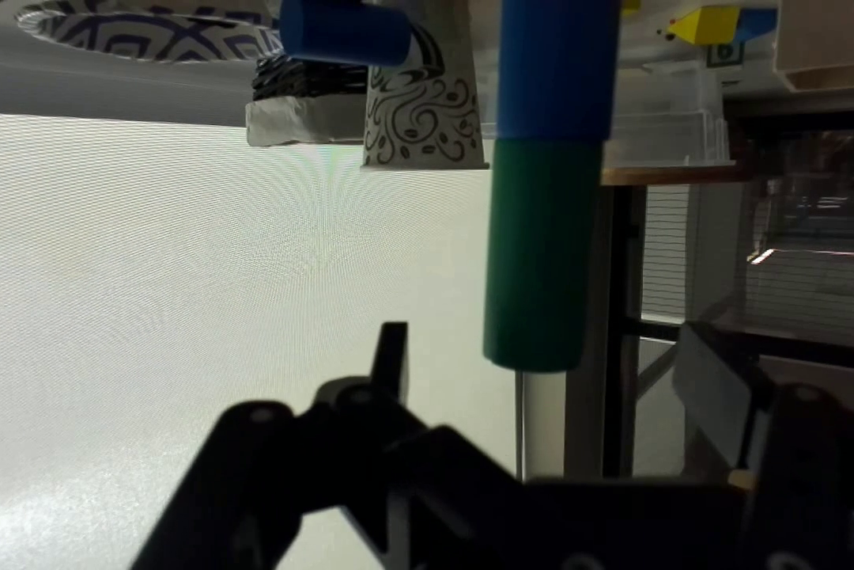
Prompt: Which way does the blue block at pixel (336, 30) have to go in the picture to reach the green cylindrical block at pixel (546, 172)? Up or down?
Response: down

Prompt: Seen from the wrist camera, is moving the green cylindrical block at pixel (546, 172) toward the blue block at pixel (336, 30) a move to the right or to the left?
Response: left

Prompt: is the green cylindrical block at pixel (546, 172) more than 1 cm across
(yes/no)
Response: yes

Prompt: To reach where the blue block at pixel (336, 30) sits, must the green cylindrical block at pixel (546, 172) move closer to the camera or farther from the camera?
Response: farther

